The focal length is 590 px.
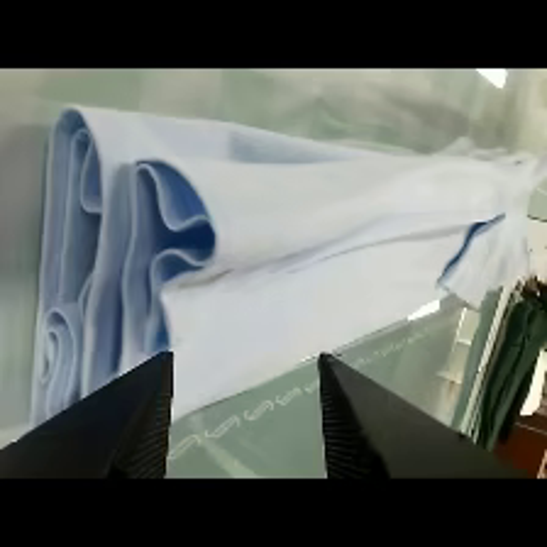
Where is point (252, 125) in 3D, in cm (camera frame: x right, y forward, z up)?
(-0.1, 25.3, 6.8)

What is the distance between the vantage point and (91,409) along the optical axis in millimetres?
88

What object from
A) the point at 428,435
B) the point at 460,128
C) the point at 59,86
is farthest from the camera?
the point at 460,128

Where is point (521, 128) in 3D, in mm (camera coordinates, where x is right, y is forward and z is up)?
(303, 667, 176)

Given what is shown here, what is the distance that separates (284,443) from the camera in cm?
37.6

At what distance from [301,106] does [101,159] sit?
0.12 m

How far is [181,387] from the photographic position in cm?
26.5

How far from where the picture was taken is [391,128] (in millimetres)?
371

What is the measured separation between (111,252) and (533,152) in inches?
28.08

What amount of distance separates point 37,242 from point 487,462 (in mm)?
147

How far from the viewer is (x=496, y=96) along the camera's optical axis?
54.9 centimetres

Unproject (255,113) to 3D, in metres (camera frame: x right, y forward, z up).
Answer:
(0.000, 0.252, 0.073)

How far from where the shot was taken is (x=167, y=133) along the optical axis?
211mm

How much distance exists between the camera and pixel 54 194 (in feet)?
0.59

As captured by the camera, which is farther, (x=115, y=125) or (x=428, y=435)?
(x=115, y=125)

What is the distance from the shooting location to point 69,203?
18.6 cm

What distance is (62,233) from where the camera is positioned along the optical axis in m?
0.19

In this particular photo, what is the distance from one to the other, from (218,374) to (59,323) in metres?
0.11

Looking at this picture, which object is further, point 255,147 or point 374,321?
point 374,321

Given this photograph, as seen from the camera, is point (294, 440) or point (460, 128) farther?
point (460, 128)

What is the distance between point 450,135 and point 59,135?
0.37 m

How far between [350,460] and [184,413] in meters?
0.19

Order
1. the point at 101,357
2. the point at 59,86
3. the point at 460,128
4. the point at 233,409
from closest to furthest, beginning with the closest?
the point at 59,86
the point at 101,357
the point at 233,409
the point at 460,128
